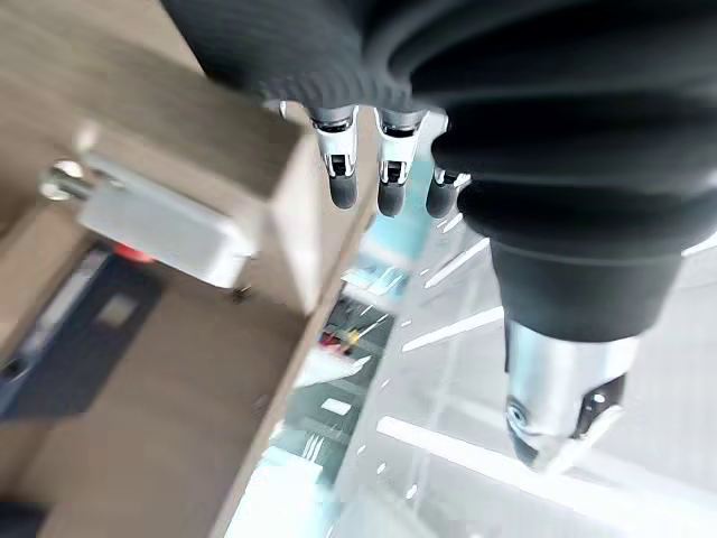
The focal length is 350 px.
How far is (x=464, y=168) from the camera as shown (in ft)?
0.201

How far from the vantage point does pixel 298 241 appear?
0.812 feet

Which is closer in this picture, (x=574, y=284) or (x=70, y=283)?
(x=574, y=284)

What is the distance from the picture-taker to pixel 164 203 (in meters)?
0.215

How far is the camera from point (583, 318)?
0.060m

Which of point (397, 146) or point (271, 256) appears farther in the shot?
point (271, 256)

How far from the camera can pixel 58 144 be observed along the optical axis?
0.226m

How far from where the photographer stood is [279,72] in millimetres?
81

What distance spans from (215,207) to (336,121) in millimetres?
109

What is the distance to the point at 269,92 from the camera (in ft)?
0.305

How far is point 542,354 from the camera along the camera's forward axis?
70 mm

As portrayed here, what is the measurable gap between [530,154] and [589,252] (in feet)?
0.056

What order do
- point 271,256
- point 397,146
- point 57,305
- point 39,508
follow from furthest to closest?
point 39,508
point 57,305
point 271,256
point 397,146

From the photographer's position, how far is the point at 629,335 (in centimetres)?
6.2

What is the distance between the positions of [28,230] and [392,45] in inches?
23.33

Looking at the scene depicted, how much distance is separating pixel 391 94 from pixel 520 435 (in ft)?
0.283

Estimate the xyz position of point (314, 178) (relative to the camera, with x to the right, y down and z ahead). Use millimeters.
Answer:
(-33, -70, 222)

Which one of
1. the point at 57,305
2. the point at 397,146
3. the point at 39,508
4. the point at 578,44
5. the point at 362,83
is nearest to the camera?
the point at 578,44

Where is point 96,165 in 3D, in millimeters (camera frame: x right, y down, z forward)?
(-169, -77, 219)

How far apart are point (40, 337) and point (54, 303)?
0.168 feet

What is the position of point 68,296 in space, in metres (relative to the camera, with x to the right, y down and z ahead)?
(-0.438, 0.011, 0.515)

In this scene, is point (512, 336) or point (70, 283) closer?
point (512, 336)
